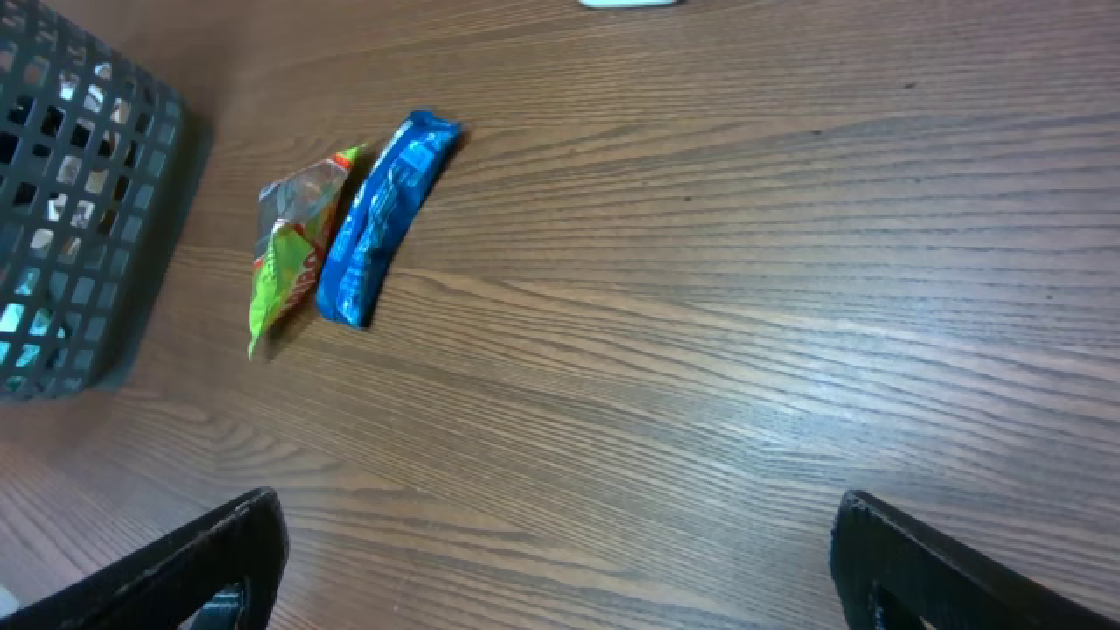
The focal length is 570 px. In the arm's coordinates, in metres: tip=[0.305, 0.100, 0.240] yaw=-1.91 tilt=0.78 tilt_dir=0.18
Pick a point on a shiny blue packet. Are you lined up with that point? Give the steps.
Shiny blue packet: pixel (394, 189)
Going straight down, the gripper lands at: (753, 467)
Offset right in the image ≈ -0.256 m
Offset up in the image ≈ 0.209 m
Image right, in the arm's axes = (cos(yaw), sin(yaw)) = (cos(-1.91), sin(-1.91)) = (-0.333, -0.943)
Image up, in the arm's axes = (-sin(yaw), cos(yaw)) = (0.943, -0.333)
Move = offset right × image right + offset up × image up = -0.256 × (-0.333, -0.943) + 0.209 × (0.943, -0.333) = (0.282, 0.172) m
Target = tip + move = (0.305, 0.100) + (0.282, 0.172) = (0.587, 0.272) m
Length of the move = √(0.282² + 0.172²) = 0.330 m
Lined up (within 0.02 m)? 0.330 ≥ 0.02, so no
